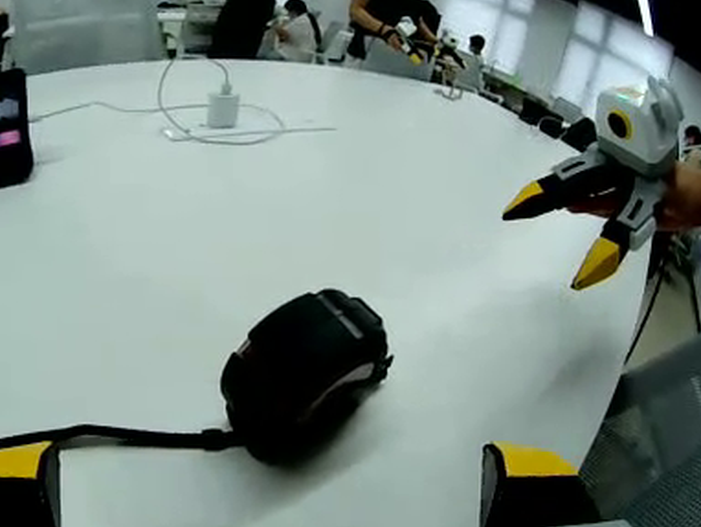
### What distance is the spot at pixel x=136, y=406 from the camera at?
18.9cm

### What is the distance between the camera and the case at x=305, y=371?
15.7cm

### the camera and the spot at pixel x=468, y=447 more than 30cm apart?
no

